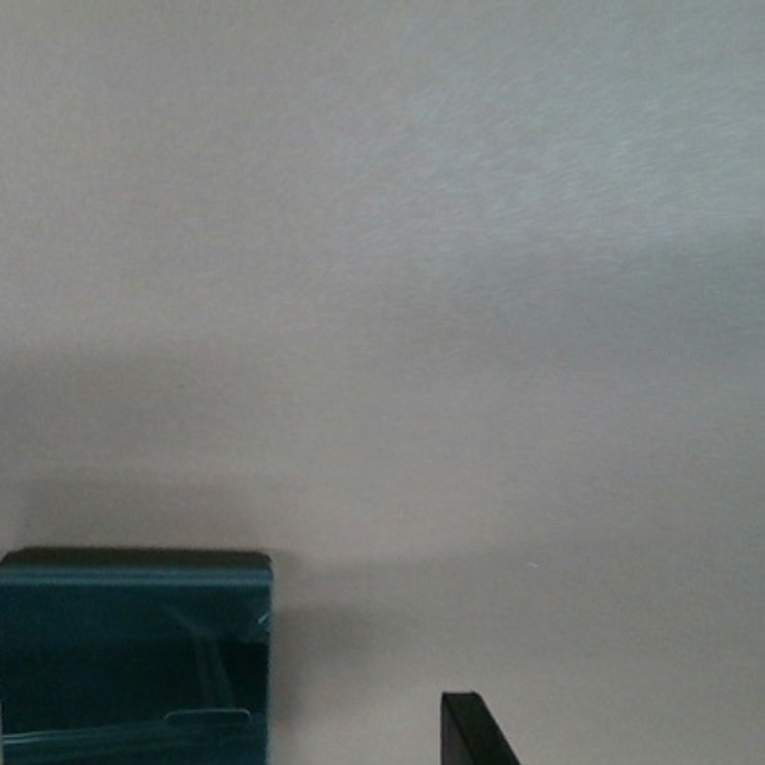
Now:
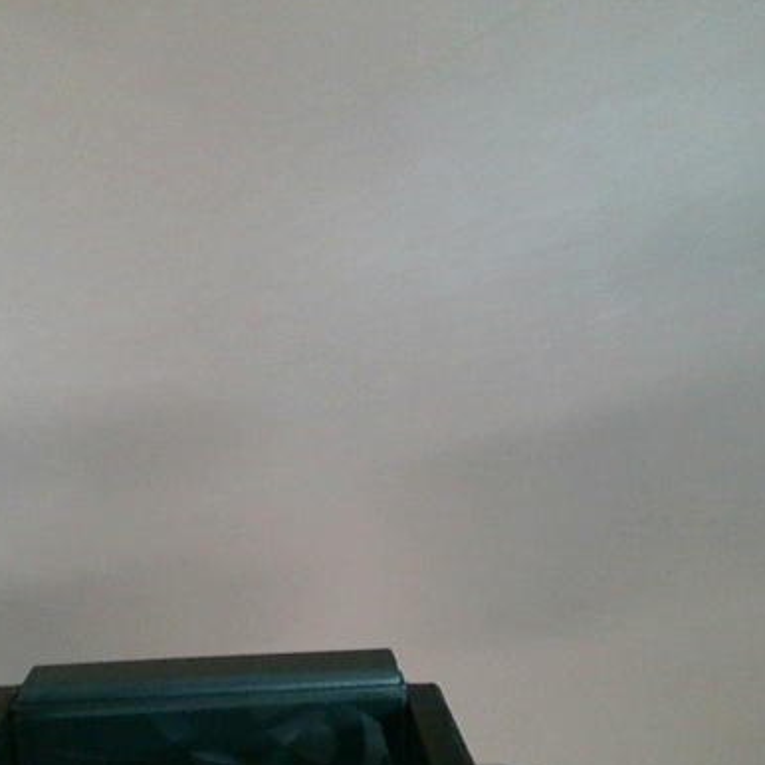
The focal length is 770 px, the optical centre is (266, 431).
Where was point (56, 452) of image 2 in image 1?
[186, 160]
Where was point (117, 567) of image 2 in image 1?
[260, 386]
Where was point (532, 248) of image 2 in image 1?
out of view
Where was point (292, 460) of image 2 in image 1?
[594, 237]
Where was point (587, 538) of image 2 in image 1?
out of view
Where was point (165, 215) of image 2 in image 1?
out of view
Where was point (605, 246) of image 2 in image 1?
out of view
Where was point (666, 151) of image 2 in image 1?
out of view
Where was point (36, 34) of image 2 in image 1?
out of view
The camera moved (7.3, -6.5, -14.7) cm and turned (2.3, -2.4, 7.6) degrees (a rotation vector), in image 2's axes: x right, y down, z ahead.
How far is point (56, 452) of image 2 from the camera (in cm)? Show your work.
Match in image 1: (186, 160)
Lens distortion: small
Corrected for the turn = (186, 160) rotated by (-2.3, 2.4, -7.6) degrees = (187, 206)
Disparity in y = 206 - 452 = -246 px
Pixels from centre = 206 - 431 = -225 px
Depth = (focal length * move down - pixels from centre * move ahead) / disparity = (770 * (-6.5) - (-225) * (-14.7)) / (-246) = (-5005 - 3307.5) / (-246) = -8312.5 / (-246) = 33.8 cm
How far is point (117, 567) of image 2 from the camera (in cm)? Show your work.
Match in image 1: (260, 386)
Lens distortion: small
Corrected for the turn = (260, 386) rotated by (-2.3, 2.4, -7.6) degrees = (288, 416)
Disparity in x = 288 - 117 = 171 px
Pixels from centre = 288 - 266 = 22 px
Depth = (focal length * move right - pixels from centre * move ahead) / disparity = (770 * 7.3 - 22 * (-14.7)) / 171 = (5621 - (-323.4)) / 171 = 5944.4 / 171 = 34.8 cm
